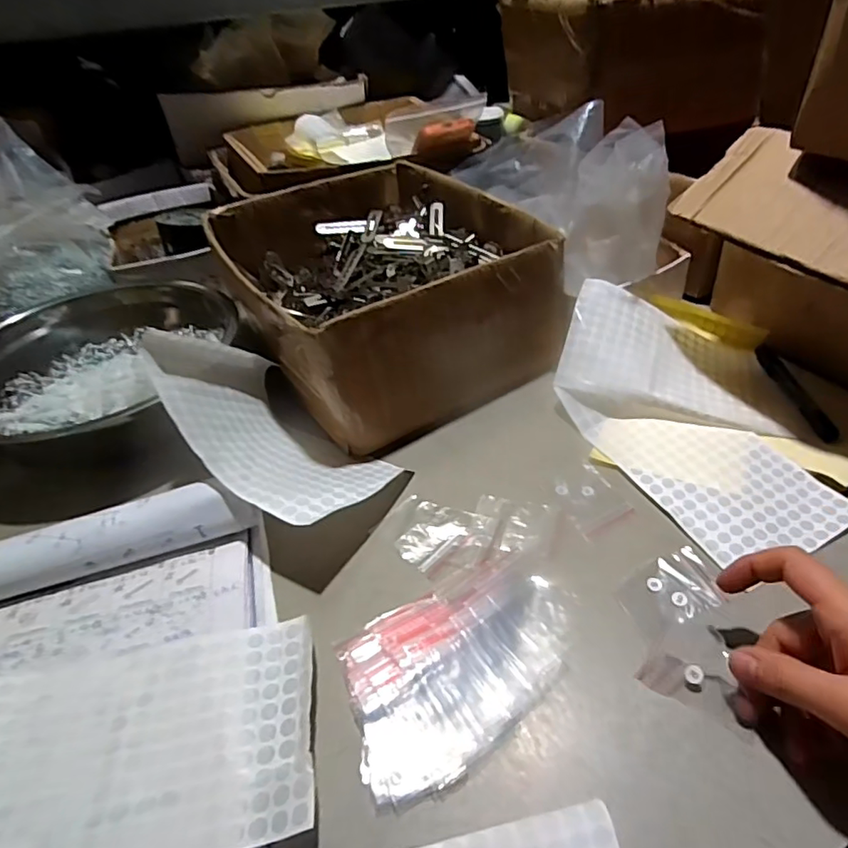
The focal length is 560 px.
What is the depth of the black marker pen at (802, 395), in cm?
52.6
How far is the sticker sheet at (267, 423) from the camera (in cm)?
44.6
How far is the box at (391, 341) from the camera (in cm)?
58.6
